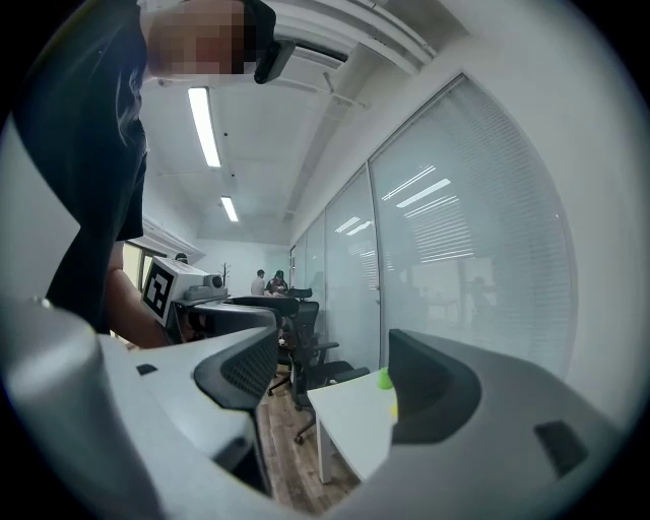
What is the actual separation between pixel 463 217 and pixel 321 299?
185.2cm

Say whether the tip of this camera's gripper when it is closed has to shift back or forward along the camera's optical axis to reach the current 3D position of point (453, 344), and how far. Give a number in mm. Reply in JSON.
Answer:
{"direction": "back", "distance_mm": 55}

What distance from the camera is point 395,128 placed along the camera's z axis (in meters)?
0.930

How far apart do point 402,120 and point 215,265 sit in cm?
494.7

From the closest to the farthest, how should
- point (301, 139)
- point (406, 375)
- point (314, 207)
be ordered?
point (406, 375) → point (301, 139) → point (314, 207)

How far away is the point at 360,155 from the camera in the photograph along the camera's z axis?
1.394 m

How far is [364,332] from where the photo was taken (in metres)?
1.166

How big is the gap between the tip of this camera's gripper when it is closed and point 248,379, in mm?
60

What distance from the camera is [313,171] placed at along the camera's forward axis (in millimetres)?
2858

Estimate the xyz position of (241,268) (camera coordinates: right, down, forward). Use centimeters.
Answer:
(-246.5, 37.1, 399.4)

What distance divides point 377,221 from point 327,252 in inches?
38.08

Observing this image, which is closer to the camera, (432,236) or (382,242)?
(432,236)

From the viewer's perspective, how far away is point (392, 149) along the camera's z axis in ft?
3.294

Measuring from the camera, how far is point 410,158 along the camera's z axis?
0.854m

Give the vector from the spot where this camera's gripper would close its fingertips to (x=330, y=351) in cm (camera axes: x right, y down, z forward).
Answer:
(3.6, 110.2, 154.9)

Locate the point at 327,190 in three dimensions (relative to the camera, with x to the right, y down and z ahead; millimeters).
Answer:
(-9, -955, 2140)

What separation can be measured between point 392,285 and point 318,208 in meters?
1.890

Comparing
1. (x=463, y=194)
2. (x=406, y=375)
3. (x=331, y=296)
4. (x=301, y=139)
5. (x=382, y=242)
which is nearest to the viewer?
(x=406, y=375)

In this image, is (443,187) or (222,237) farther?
(222,237)

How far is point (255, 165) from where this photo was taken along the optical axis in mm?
2492

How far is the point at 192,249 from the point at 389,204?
462.4 centimetres

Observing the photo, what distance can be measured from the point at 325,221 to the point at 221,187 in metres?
2.617

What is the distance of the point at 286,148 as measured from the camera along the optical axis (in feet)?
7.316

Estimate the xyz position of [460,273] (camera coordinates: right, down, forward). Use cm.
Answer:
(62.0, 8.5, 58.3)

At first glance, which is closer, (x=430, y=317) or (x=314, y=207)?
(x=430, y=317)

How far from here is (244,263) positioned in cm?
404.8

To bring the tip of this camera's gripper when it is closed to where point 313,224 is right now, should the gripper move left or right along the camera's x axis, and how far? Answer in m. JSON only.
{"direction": "left", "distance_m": 0.266}
